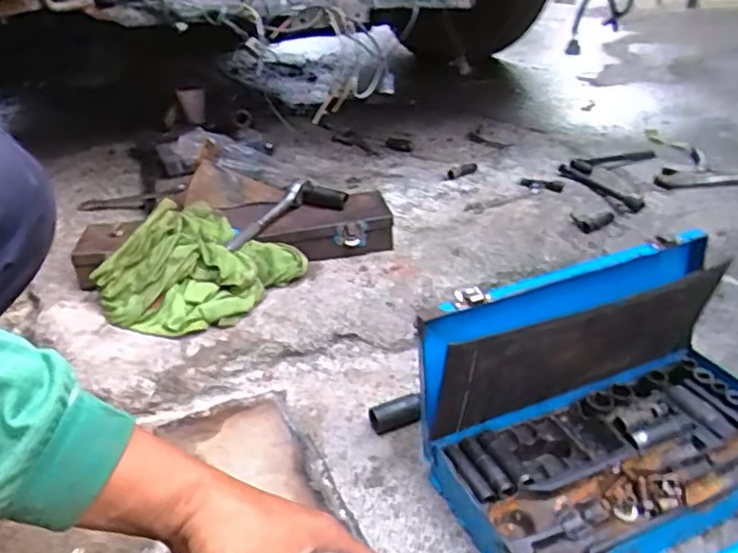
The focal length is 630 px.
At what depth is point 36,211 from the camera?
1.275 ft

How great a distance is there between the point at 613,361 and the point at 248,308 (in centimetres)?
40.9

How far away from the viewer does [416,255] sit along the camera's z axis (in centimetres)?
88.1

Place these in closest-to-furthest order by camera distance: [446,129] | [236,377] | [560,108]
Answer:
[236,377]
[446,129]
[560,108]

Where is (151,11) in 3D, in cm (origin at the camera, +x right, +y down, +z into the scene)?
(-29.5, -35.9, 85.4)

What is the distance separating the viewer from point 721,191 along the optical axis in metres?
1.172

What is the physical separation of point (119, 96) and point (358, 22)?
0.953 metres

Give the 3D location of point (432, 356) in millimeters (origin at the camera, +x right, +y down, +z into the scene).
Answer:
(52, 65, 517)

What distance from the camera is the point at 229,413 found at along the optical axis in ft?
2.136

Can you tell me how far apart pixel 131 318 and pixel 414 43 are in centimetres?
179.7

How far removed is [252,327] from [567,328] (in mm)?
367

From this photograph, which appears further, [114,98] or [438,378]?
[114,98]

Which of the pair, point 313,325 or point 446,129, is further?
point 446,129

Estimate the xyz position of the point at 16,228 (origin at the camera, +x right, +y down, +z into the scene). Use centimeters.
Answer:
(-21.2, -2.9, 37.9)

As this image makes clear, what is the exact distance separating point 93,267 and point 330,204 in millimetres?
329

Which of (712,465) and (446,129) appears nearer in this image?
(712,465)

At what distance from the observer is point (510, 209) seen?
3.431 ft

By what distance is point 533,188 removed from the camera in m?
1.122

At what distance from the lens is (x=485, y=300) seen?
51.8cm

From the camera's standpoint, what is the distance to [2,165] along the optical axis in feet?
1.269

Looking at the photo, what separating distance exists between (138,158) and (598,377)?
42.95 inches

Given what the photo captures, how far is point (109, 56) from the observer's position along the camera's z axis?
62.25 inches

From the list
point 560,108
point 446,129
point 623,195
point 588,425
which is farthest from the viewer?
point 560,108
